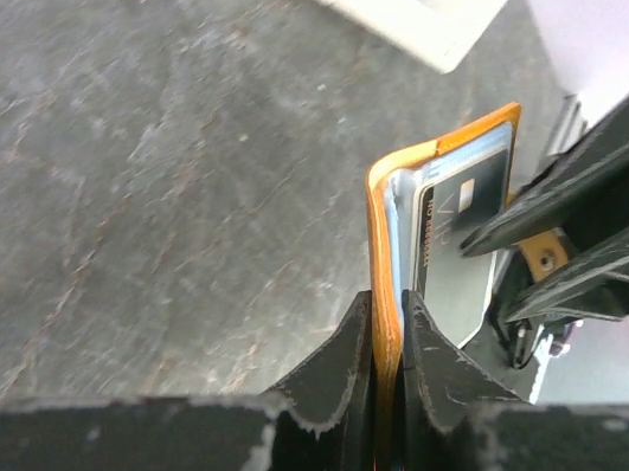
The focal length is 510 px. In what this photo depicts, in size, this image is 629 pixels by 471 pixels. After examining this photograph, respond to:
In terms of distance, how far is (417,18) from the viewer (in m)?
0.324

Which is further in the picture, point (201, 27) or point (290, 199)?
point (290, 199)

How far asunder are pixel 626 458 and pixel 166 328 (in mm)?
225

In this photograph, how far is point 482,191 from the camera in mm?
182

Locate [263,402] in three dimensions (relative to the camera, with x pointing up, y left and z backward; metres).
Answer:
(-0.011, 0.003, -0.035)

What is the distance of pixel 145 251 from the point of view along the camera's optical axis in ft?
0.767

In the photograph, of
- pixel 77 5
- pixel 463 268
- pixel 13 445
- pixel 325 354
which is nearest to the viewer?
pixel 13 445

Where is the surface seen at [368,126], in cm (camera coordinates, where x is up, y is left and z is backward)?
(7.4, -3.8, -34.6)

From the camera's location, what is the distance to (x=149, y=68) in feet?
0.806

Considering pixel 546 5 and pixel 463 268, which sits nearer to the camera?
pixel 463 268

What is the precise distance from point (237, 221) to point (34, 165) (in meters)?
0.089

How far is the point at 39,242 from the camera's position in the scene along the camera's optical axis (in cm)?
20.8

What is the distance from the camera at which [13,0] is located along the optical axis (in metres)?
0.212

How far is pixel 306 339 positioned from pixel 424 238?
144 mm

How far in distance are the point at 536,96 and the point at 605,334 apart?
33.0 cm

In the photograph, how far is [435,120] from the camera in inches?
15.90

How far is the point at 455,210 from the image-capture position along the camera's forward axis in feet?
0.564

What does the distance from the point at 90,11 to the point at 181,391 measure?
167mm

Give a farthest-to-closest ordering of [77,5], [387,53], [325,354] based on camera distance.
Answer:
[387,53]
[77,5]
[325,354]

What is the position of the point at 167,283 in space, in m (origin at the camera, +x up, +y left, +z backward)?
(-0.021, 0.064, -0.239)

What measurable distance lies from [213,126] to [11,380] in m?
0.137

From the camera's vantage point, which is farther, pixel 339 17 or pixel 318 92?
pixel 339 17

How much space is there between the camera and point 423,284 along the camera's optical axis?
0.167 meters
